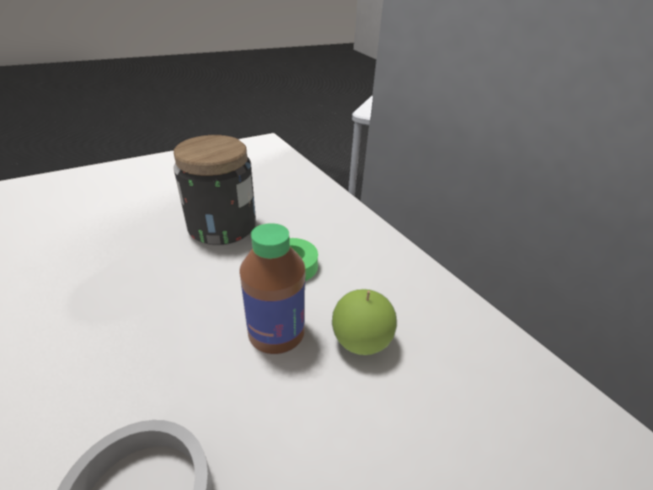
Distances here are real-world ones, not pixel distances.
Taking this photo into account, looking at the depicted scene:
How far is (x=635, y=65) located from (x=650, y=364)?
1.313 ft

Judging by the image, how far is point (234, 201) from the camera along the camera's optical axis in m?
0.44

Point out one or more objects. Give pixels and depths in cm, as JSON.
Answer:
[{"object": "bottle", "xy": [273, 291], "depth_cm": 29.7}, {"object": "jar", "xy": [216, 189], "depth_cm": 41.9}]

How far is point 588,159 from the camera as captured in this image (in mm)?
520

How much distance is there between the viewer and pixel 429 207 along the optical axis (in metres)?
0.82

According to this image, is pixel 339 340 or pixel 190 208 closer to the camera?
pixel 339 340

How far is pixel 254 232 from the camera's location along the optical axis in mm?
297

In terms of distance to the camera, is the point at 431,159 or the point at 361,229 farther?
the point at 431,159

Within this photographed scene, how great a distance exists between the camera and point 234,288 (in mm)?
411

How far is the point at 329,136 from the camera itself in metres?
2.46

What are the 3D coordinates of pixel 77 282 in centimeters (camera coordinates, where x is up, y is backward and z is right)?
(-4.1, -40.8, -27.2)

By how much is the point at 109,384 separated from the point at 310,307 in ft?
0.63

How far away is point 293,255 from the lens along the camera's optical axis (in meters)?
0.31

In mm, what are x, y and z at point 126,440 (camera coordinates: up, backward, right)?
(-137, -262, -140)

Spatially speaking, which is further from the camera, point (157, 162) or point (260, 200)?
point (157, 162)

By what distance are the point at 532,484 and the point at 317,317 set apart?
219mm

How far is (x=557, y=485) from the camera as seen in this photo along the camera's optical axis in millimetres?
267

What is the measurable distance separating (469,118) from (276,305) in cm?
53.8
